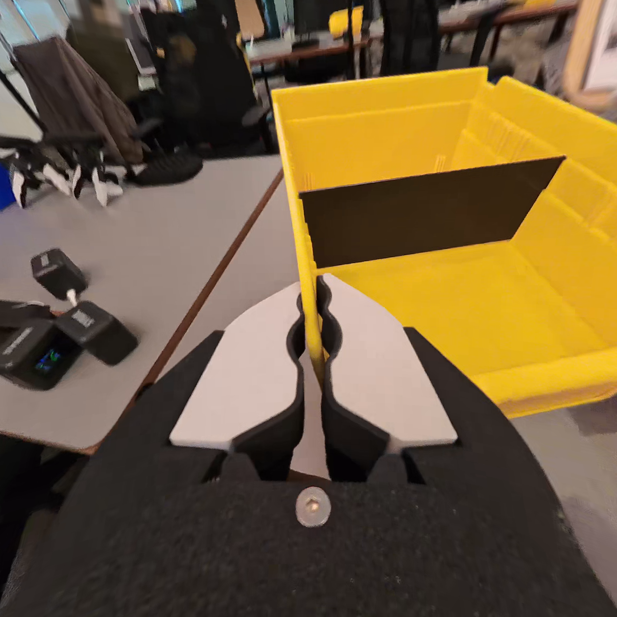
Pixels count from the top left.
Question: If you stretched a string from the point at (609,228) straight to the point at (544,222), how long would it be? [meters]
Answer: Estimated: 0.047 m.

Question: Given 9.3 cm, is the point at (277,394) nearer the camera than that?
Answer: Yes

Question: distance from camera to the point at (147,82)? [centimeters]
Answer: Depth: 219.4 cm.

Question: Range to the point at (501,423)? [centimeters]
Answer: It's roughly 6.5 cm from the lens.

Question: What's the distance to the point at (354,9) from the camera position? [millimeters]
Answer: 1868 mm or so.

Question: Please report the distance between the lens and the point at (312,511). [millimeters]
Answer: It's 52 mm away.

